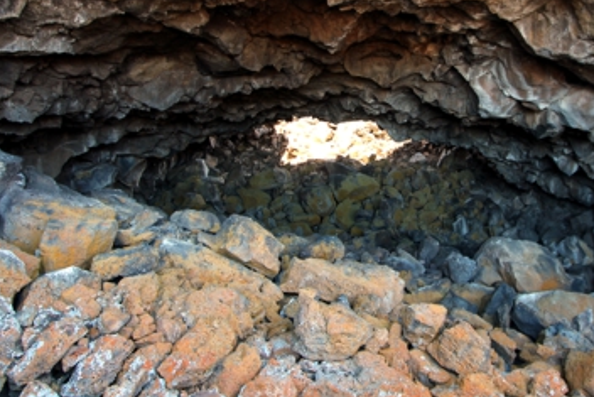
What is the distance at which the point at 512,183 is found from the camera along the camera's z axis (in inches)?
298

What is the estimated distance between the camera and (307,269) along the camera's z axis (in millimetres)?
3383

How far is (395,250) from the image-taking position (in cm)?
695

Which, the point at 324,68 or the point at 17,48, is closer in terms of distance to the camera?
the point at 17,48

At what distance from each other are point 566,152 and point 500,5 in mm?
2564

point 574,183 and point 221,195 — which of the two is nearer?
point 574,183

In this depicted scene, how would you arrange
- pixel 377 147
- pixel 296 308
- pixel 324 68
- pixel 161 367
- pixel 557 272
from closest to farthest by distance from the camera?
pixel 161 367 < pixel 296 308 < pixel 557 272 < pixel 324 68 < pixel 377 147

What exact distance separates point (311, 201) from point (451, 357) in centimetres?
596

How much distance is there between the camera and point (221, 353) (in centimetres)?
273

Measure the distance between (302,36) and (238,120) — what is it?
251cm

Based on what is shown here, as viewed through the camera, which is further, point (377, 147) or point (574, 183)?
point (377, 147)

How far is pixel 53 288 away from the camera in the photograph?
287 centimetres

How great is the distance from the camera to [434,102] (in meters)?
6.42

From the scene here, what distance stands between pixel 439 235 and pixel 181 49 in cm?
443

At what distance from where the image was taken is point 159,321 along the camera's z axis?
9.27ft

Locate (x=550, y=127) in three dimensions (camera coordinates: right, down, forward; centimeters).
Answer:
(278, -77, 558)

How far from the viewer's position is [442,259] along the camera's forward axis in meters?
6.52

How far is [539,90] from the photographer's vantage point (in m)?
5.28

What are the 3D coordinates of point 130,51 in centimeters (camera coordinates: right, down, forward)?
(-163, -147, 560)

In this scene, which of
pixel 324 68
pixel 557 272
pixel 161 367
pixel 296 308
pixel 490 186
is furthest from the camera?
pixel 490 186

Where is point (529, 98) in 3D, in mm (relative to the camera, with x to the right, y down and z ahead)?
(2451, -1046, 5399)

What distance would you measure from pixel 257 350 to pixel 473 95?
431 centimetres

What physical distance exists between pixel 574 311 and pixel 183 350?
2898 mm
